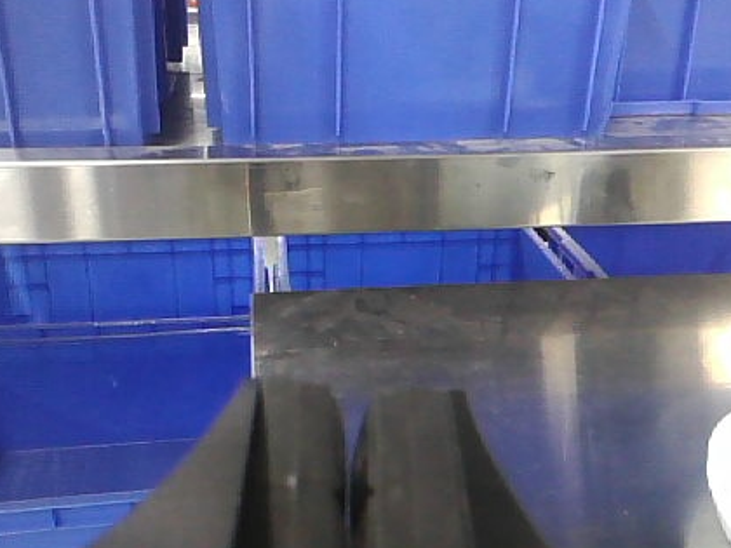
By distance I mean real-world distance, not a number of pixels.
Going straight from the point at 401,291 to the point at 103,451 covers 26 inches.
The depth gap between the point at 394,195 and the farther point at 103,451 is 20 inches.
In camera coordinates, the point at 401,291 has a depth of 25 inches.
The difference in camera distance, the point at 691,204 minus the point at 561,341, is 4 inches.
